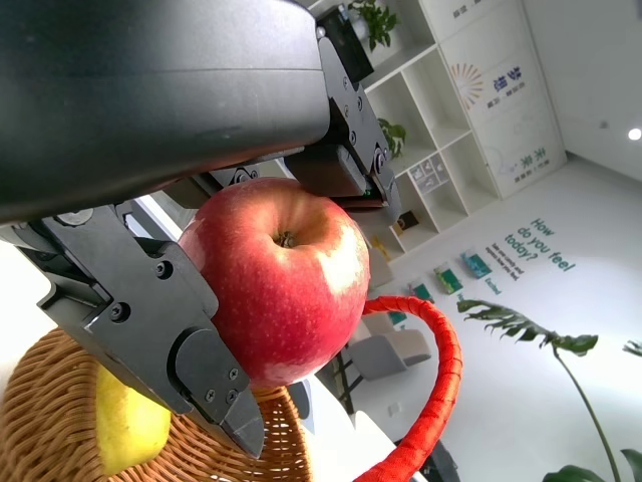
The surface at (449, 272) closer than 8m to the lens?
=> Yes
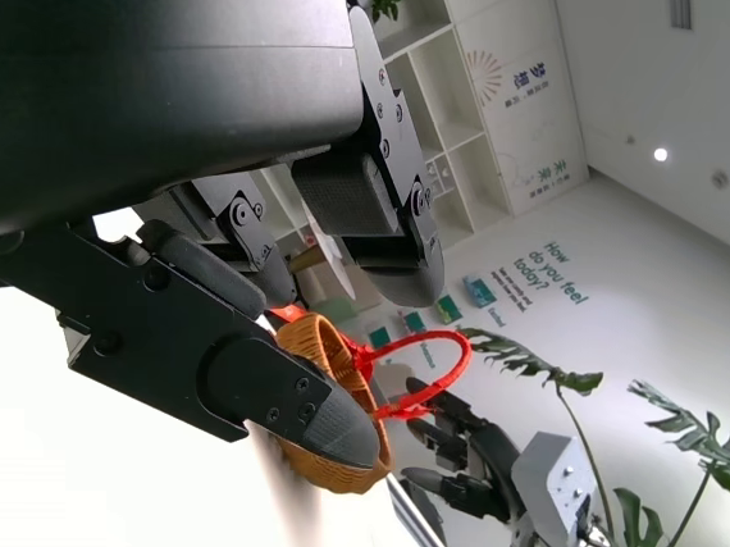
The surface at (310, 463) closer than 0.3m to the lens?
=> No
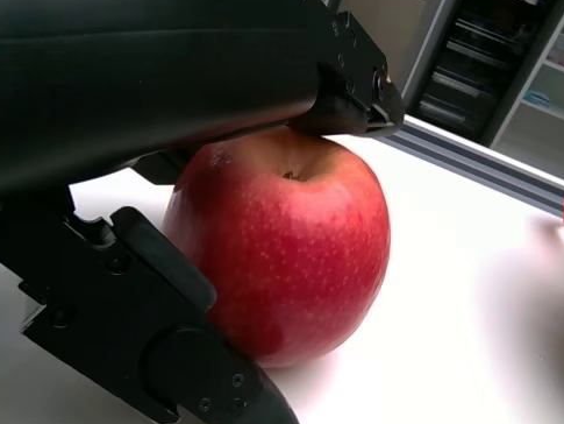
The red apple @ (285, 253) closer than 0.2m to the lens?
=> Yes
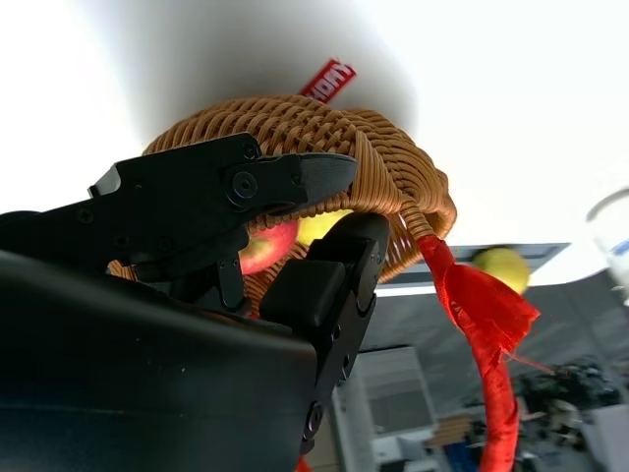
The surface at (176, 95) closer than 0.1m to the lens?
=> No
